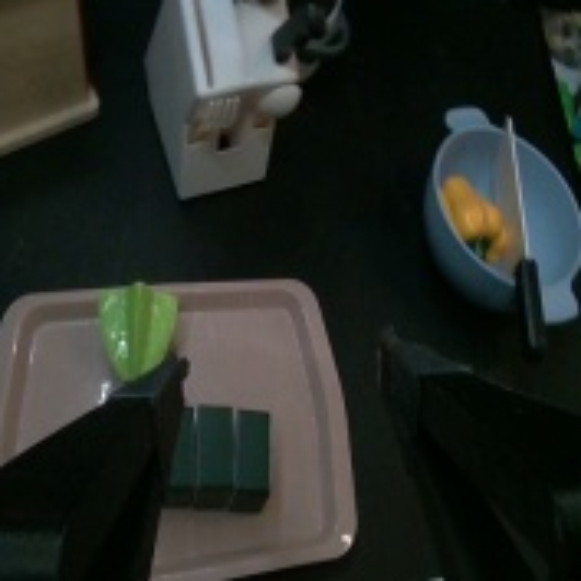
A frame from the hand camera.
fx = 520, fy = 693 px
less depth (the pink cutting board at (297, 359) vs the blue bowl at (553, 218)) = The pink cutting board
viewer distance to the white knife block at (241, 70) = 317 millimeters
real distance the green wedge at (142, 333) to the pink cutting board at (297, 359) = 107 millimeters
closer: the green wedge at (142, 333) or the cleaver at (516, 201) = The green wedge
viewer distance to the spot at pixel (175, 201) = 389 millimeters
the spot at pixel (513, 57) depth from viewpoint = 555 millimeters
